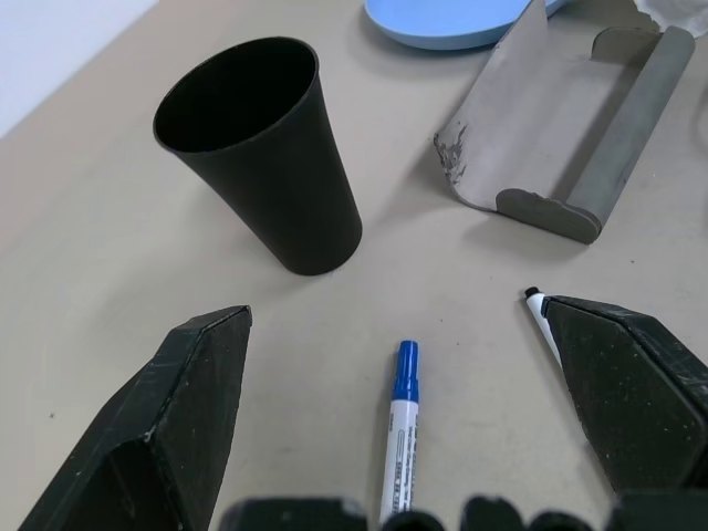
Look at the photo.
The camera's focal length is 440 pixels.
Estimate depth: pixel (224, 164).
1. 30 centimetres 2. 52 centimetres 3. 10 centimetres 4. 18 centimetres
4
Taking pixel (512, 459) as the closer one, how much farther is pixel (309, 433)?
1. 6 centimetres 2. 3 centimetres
2
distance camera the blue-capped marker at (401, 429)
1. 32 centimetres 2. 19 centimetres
2
